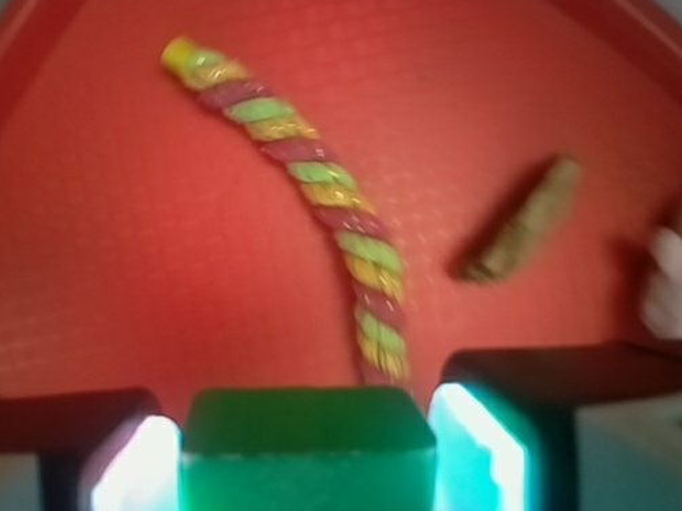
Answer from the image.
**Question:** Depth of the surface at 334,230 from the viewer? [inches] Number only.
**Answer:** 6.3

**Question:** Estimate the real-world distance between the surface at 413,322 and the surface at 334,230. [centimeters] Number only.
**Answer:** 4.9

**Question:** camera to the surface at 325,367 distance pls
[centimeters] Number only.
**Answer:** 17.5

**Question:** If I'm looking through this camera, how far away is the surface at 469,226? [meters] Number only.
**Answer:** 0.178

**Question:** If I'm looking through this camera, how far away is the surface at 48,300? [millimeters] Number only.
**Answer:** 163

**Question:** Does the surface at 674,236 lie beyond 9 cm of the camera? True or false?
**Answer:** True

